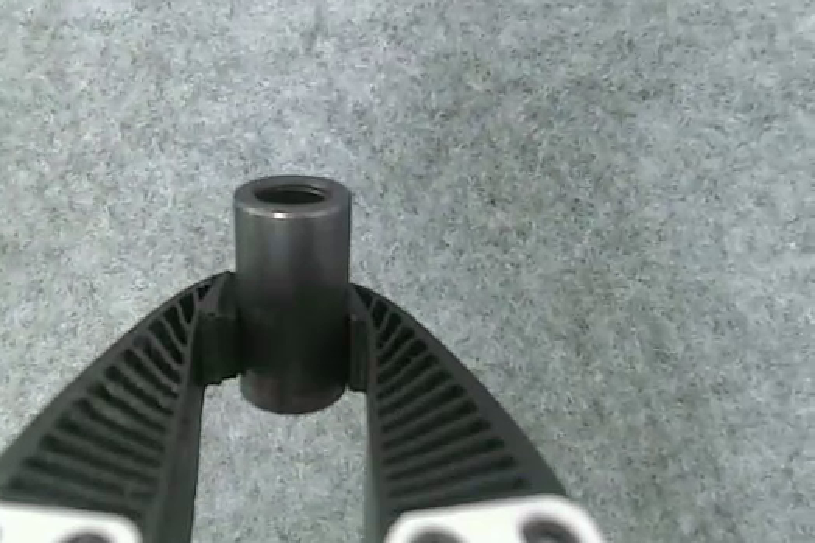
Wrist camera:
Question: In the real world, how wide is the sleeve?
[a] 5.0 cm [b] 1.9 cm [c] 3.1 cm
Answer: [b]

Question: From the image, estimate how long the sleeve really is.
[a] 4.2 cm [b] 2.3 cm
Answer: [a]

